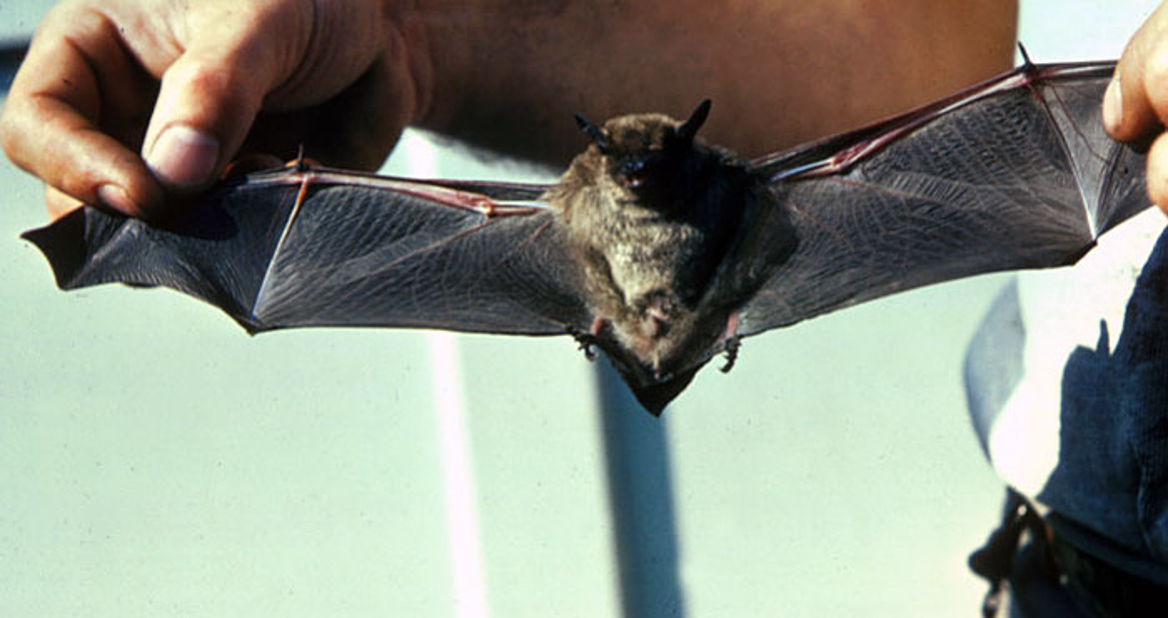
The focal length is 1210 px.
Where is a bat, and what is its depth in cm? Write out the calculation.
Location: (649, 227)
Endpoints: (57, 278), (1142, 186)
Apparent size = sqrt((1142 - 57)**2 + (278 - 186)**2) = 1089 px
Actual size ~ 22.5 cm
Depth = focal length * actual size / apparent size = 1210 * 22.5 / 1089 = 25.0 cm
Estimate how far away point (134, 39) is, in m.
0.275
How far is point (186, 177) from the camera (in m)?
0.236
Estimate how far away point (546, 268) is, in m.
0.255
